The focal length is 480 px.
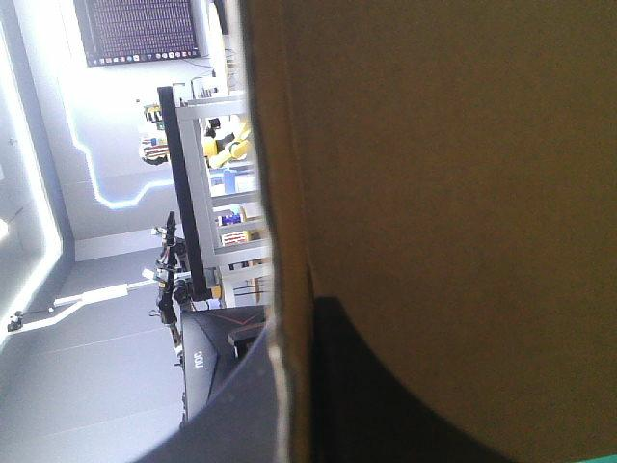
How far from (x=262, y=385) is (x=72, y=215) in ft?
17.470

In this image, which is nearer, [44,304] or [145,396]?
[145,396]

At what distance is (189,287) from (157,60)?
3367mm

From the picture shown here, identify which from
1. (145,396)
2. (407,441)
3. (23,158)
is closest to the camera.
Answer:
(407,441)

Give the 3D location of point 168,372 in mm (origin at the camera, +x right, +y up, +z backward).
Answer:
(-1035, -1255, -3647)

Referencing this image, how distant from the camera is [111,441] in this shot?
315.8cm

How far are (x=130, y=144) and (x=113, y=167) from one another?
29.3 centimetres

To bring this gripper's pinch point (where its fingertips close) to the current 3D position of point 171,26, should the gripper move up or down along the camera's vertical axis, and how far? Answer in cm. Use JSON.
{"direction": "up", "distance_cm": 180.5}

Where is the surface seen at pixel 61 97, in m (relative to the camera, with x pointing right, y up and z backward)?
(-2.322, 1.051, -4.597)

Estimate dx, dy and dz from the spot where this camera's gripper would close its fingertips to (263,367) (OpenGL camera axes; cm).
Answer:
(-0.9, 0.3, 3.6)

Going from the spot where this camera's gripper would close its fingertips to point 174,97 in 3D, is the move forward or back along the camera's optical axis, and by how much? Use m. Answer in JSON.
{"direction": "forward", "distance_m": 1.608}

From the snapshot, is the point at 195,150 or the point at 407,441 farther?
the point at 195,150

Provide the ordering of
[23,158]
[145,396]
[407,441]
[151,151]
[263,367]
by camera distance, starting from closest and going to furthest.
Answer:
[407,441] < [263,367] < [151,151] < [145,396] < [23,158]

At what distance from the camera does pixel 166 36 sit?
470.4 centimetres

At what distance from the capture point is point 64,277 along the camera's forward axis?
4755 mm

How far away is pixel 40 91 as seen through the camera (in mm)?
4547

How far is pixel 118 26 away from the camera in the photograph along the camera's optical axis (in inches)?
180.76

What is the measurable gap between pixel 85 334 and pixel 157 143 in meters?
2.291

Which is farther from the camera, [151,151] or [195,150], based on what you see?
[151,151]

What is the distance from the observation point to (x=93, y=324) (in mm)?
4155

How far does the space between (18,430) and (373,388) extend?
4.040 metres

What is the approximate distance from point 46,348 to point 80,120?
2139 mm

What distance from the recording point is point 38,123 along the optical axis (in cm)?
454.1

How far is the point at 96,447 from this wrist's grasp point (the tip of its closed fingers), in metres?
3.630

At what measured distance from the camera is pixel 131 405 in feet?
11.133

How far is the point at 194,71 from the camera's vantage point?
4.805 metres

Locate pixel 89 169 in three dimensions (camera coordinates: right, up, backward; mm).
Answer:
(-2149, 385, -4794)
